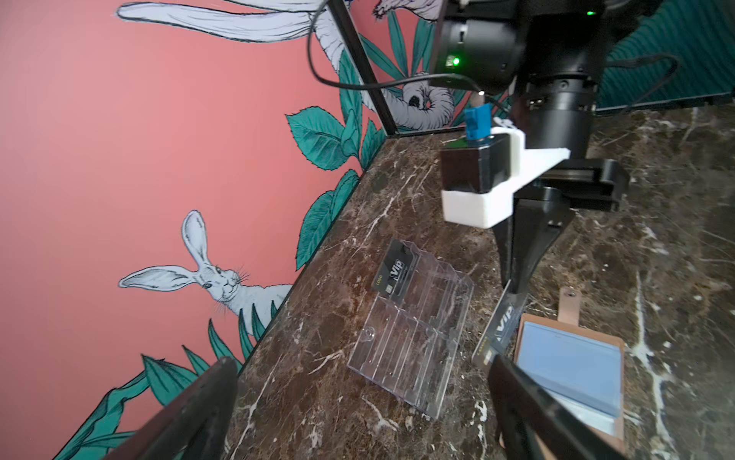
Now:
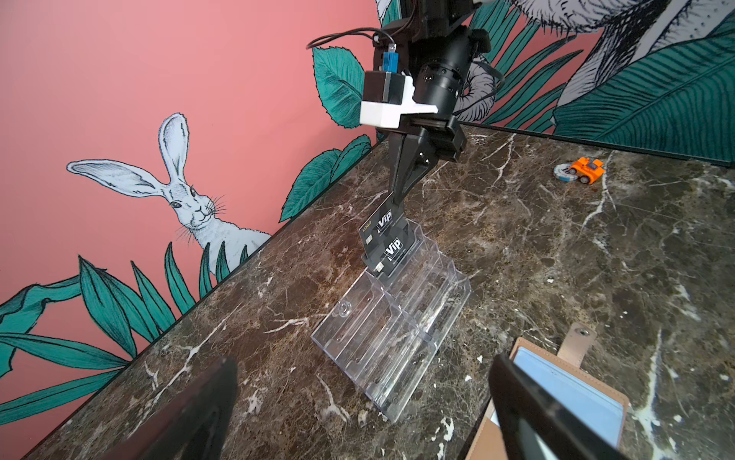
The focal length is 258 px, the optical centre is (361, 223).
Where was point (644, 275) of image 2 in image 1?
[615, 227]
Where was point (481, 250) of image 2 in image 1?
[474, 246]
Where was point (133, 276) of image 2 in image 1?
[186, 357]
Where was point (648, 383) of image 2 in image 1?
[637, 321]
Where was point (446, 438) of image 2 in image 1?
[482, 419]
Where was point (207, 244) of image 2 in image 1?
[240, 310]
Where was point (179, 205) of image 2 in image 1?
[210, 285]
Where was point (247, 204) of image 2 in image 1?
[265, 264]
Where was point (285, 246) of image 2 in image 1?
[306, 291]
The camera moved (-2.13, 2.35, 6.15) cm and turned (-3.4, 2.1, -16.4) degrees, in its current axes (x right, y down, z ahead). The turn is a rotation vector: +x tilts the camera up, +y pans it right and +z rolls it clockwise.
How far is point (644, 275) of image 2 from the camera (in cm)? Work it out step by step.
In image 1: (615, 227)
Lens distortion: small
Without the rotation = (615, 227) rotated by (3.4, -2.1, 16.4) degrees = (587, 279)
Parallax in x = 587 − 644 = -57 px
Pixels from centre = 587 − 361 = 226 px
Depth = (focal length × move right − pixels from centre × move ahead) ÷ parallax = (258 × (-2.13) − 226 × 6.15) ÷ (-57) = (-549.54 − 1389.9) ÷ (-57) = -1939.44 ÷ (-57) = 34.0 cm
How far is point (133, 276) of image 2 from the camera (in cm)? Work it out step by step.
In image 1: (186, 357)
Lens distortion: small, but non-square pixels can throw off triangulation
Estimated depth ≈ 45.4 cm
